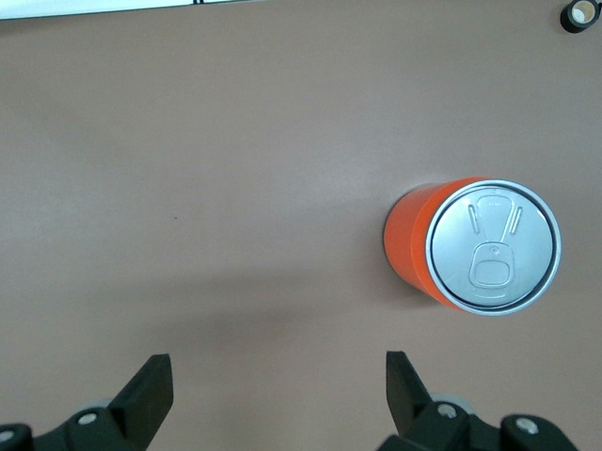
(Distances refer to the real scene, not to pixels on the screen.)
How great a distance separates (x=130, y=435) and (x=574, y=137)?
0.775 meters

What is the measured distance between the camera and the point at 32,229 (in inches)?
25.72

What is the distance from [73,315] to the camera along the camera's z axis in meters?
0.658

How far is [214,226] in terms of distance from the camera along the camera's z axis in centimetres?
64.7

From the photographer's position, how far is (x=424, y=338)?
2.129ft

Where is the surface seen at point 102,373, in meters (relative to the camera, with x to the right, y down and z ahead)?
(-0.370, 0.269, 0.662)

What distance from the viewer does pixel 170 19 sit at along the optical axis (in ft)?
2.081

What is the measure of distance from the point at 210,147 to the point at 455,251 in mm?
437

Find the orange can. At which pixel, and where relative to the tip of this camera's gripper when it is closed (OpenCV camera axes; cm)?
[489,247], offset (23.5, -3.5, 27.3)

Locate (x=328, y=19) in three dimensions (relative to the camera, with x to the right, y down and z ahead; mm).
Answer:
(44, -362, 629)

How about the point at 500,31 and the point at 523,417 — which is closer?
the point at 523,417

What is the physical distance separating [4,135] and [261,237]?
0.496m

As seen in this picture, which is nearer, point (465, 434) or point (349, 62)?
point (465, 434)

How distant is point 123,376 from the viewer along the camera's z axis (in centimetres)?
66.1

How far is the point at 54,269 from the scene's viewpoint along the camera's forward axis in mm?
656

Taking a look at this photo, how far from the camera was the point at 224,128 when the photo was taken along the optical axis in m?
0.640

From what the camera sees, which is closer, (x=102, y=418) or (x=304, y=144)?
(x=102, y=418)

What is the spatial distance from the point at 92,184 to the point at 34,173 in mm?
109

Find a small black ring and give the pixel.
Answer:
(576, 15)
